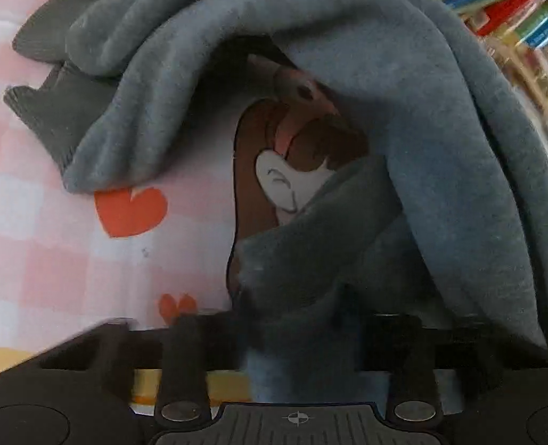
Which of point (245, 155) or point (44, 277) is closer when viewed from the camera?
point (44, 277)

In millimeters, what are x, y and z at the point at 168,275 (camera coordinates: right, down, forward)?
(-45, 23, 164)

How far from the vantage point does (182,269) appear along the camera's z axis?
0.17m

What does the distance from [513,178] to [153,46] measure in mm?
127

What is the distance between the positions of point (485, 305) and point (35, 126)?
0.600 feet

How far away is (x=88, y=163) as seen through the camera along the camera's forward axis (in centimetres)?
14.9

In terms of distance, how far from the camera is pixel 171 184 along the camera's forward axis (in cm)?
18.4

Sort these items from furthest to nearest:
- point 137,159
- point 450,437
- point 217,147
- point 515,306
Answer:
point 217,147
point 137,159
point 515,306
point 450,437

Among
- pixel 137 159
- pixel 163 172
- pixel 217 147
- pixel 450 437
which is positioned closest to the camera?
pixel 450 437

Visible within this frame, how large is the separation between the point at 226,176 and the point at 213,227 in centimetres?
3.0

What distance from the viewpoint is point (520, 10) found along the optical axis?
41.4 cm

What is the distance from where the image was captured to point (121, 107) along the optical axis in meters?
0.14

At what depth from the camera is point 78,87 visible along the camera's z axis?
16.2cm

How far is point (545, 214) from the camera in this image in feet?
0.30

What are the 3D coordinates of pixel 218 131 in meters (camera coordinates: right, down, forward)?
(-0.031, -0.050, 0.213)

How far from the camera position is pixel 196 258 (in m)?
0.17

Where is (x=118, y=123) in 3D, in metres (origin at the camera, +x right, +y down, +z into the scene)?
(-0.061, -0.037, 0.143)

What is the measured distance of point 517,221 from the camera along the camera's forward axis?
92mm

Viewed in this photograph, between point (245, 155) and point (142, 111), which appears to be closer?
point (142, 111)

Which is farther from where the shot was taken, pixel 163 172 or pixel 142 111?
pixel 163 172

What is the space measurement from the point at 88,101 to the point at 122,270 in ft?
0.25

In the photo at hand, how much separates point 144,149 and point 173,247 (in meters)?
0.04

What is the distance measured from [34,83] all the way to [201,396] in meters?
0.18
